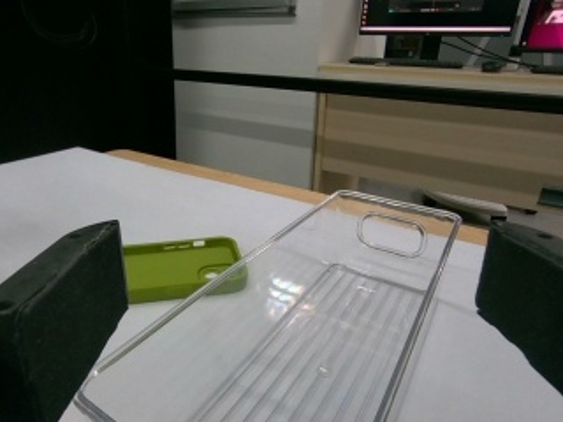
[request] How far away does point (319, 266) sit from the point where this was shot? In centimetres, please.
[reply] The depth is 33.5 centimetres.
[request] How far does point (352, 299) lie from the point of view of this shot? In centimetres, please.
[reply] 30.2 centimetres from the camera.
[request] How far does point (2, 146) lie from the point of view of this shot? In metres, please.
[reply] Depth: 1.210 metres.
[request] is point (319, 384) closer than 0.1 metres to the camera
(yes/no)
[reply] No
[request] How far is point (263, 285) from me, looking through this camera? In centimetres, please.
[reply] 25.1 centimetres or so.
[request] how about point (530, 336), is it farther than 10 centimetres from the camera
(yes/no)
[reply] No
